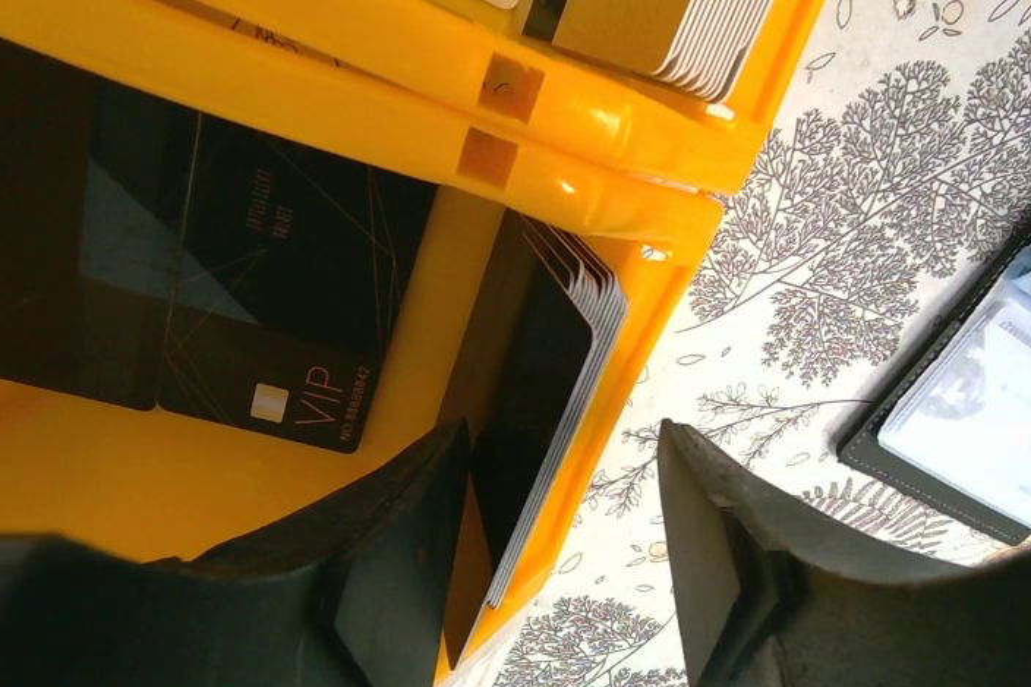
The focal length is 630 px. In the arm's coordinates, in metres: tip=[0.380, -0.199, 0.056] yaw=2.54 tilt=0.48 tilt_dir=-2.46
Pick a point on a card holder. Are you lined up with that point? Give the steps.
Card holder: at (973, 509)
Where the gripper would land: (549, 366)
Error right in the picture ≈ 0.157 m
Error up in the picture ≈ -0.068 m
Picture right, in the arm's axes = (cos(yaw), sin(yaw)) = (cos(2.54), sin(2.54)) = (-0.824, 0.566)
Picture up, in the arm's axes = (-sin(yaw), cos(yaw)) = (-0.566, -0.824)
Move = error right × picture right + error up × picture up = 0.157 × (-0.824, 0.566) + (-0.068) × (-0.566, -0.824) = (-0.091, 0.145) m
New position = tip + move = (0.380, -0.199) + (-0.091, 0.145) = (0.289, -0.054) m
Length of the move = √((-0.091)² + 0.145²) = 0.171 m
Lined up (within 0.02 m)? 0.171 ≥ 0.02, so no
